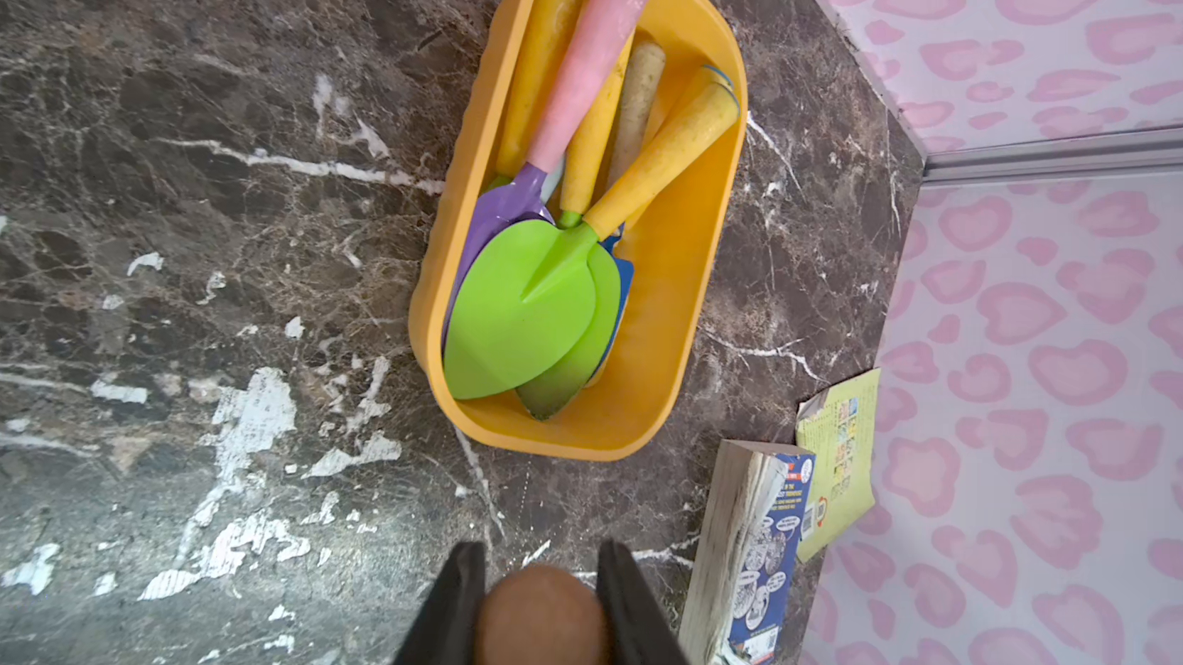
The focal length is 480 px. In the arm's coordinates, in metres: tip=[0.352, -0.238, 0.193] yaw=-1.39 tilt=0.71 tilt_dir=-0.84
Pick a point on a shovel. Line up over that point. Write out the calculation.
Shovel: pixel (606, 24)
Spot straight below the gripper: (328, 368)
Gap right in the picture ≈ 0.110 m
Gap up in the picture ≈ 0.152 m
Picture right, in the arm's axes = (cos(yaw), sin(yaw)) = (cos(-1.39), sin(-1.39)) = (0.180, -0.984)
Picture up, in the arm's axes = (-sin(yaw), cos(yaw)) = (0.984, 0.180)
Move = gap right × picture right + gap up × picture up = 0.110 × (0.180, -0.984) + 0.152 × (0.984, 0.180) = (0.169, -0.081) m
Target = tip + move = (0.352, -0.238) + (0.169, -0.081) = (0.521, -0.319) m
Distance to move = √(0.169² + (-0.081)²) = 0.187 m
Lined up before the move (within 0.02 m)? 0.187 ≥ 0.02, so no
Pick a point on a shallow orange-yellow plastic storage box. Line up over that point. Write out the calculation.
Shallow orange-yellow plastic storage box: pixel (615, 415)
Spot straight below the gripper: (328, 368)
Gap right in the picture ≈ 0.152 m
Gap up in the picture ≈ -0.042 m
Picture right, in the arm's axes = (cos(yaw), sin(yaw)) = (cos(-1.39), sin(-1.39)) = (0.180, -0.984)
Picture up, in the arm's axes = (-sin(yaw), cos(yaw)) = (0.984, 0.180)
Move = gap right × picture right + gap up × picture up = 0.152 × (0.180, -0.984) + (-0.042) × (0.984, 0.180) = (-0.014, -0.157) m
Target = tip + move = (0.352, -0.238) + (-0.014, -0.157) = (0.338, -0.395) m
Distance to move = √((-0.014)² + (-0.157)²) = 0.158 m
Lined up before the move (within 0.02 m)? 0.158 ≥ 0.02, so no
